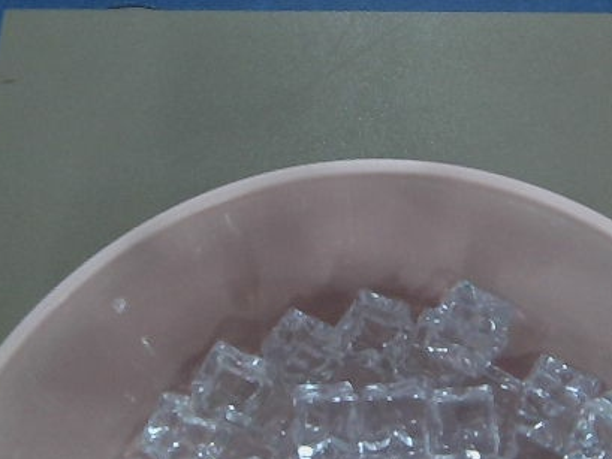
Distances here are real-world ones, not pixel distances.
The direct distance between point (159,232) and point (9,230) works out to 12.6 centimeters.
The estimated depth of point (383,355) from the camera is 21.2 centimeters.
Point (9,230) sits 26.6 centimeters from the camera.
In camera coordinates, point (159,232) has a depth of 16.7 centimeters.
In camera coordinates, point (434,278) has a depth of 20.5 centimeters.
As the crow flies, point (434,278) to point (244,24) is 14.2 centimeters.
The vector from point (332,145) to point (364,438) has a length of 11.5 centimeters.
